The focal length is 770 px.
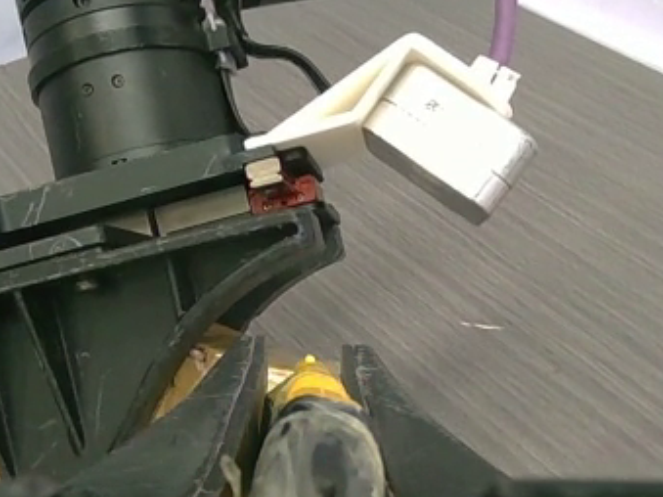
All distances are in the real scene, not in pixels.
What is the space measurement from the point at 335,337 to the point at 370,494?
1.069 ft

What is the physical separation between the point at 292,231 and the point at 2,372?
0.277 ft

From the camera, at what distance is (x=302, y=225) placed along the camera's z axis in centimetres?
18.2

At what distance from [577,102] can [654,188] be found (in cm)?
10.7

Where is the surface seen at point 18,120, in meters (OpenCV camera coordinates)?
(-0.227, -0.093, 0.550)

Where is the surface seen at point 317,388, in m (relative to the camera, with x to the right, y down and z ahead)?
(-0.002, 0.021, 0.115)

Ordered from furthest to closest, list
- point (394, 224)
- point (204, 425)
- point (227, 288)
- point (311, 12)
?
point (311, 12), point (394, 224), point (227, 288), point (204, 425)

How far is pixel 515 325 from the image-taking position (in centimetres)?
42.5

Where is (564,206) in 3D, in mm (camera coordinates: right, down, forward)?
(151, -27, 503)

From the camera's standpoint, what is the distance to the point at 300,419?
9.8cm

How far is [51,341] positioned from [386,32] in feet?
1.735

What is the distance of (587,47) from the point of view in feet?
2.156

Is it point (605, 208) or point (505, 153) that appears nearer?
point (505, 153)

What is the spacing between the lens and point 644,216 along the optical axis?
1.638 ft

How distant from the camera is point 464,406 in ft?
1.259

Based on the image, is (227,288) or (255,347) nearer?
(255,347)

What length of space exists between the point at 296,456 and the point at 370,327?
32.8 cm

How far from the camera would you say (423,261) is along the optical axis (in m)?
0.460

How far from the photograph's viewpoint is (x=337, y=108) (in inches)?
7.75

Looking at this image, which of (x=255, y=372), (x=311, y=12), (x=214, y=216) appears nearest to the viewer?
(x=255, y=372)

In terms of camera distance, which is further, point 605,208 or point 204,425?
point 605,208

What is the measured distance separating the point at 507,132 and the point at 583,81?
1.510ft

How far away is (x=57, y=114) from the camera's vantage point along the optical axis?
21.8 cm
